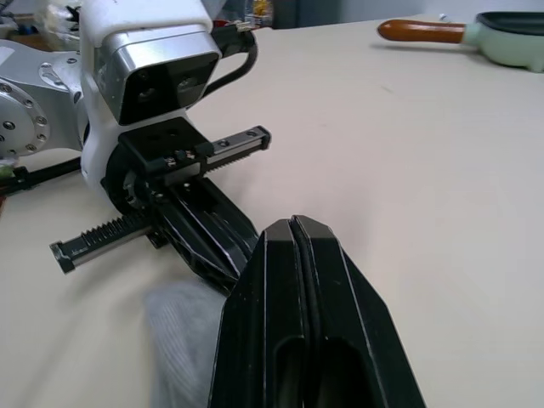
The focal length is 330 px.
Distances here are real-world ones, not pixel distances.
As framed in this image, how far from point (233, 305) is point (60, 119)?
0.638ft

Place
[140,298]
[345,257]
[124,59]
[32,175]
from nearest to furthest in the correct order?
1. [345,257]
2. [124,59]
3. [140,298]
4. [32,175]

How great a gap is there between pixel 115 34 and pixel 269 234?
90mm

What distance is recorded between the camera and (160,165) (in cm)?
14.0

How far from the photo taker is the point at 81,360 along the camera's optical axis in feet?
0.486

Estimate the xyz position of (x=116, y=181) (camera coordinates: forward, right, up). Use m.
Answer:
(0.163, -0.077, 0.010)

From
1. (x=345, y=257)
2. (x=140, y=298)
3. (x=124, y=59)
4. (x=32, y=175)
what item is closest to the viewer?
(x=345, y=257)

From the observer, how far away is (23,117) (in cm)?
18.9

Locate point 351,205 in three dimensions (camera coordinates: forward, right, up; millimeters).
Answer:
(222, 51, -3)

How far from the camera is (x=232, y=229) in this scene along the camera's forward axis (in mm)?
148

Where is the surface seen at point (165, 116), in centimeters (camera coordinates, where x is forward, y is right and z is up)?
(15.8, -5.2, 4.0)

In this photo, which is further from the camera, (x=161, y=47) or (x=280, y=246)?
(x=161, y=47)

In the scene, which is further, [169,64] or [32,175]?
[32,175]

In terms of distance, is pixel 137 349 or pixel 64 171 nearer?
pixel 137 349

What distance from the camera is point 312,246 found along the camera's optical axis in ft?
0.243

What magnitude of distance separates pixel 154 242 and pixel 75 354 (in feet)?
0.220

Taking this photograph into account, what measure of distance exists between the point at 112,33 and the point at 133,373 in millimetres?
132

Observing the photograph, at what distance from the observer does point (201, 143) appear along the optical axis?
0.156 m

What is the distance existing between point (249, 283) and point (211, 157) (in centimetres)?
9.9

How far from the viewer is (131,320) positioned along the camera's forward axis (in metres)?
0.160

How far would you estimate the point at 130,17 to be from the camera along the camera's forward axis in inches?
4.46

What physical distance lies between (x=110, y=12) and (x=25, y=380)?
0.508ft

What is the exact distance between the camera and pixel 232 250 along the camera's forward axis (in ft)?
0.457
